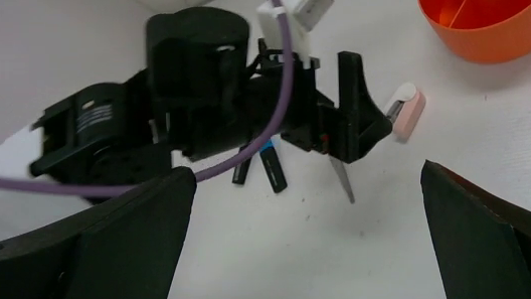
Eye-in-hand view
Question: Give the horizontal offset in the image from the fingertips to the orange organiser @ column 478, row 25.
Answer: Close to 18.0 cm to the right.

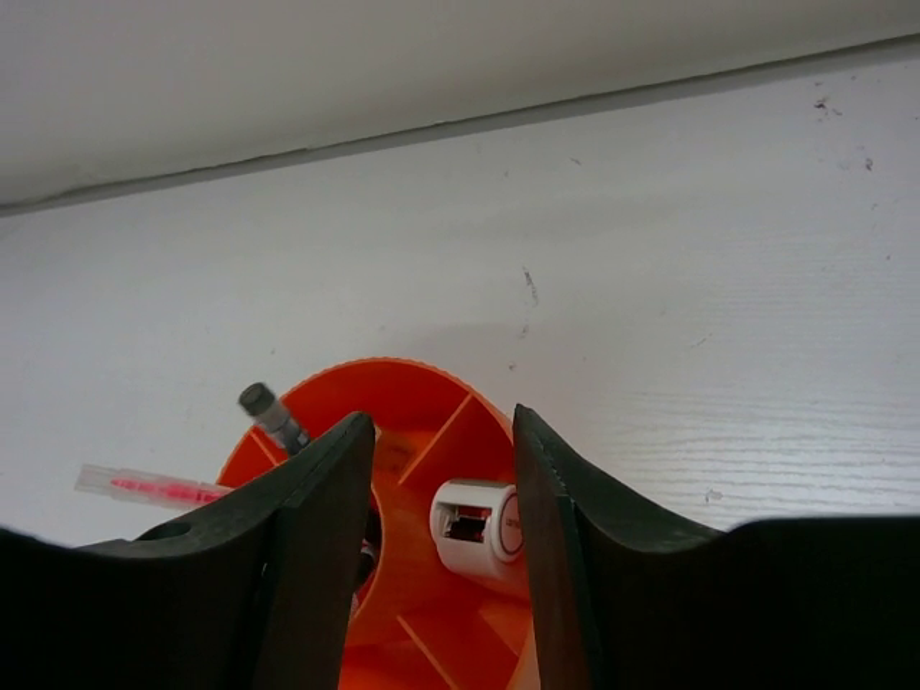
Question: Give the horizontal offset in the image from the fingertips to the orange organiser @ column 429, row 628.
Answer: Close to 0.6 cm to the left.

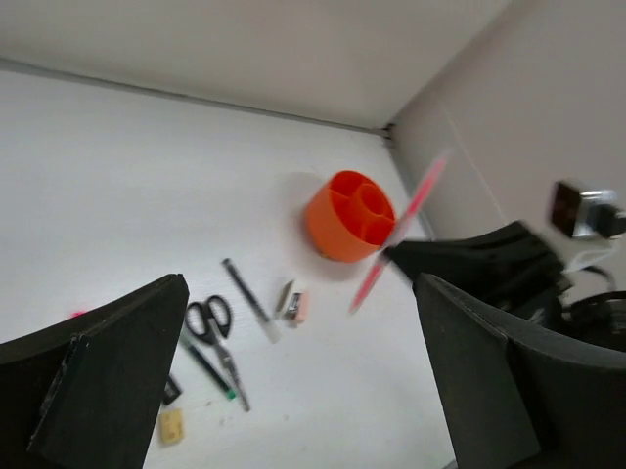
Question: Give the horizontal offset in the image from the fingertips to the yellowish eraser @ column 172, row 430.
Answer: Close to 15.3 cm to the left.

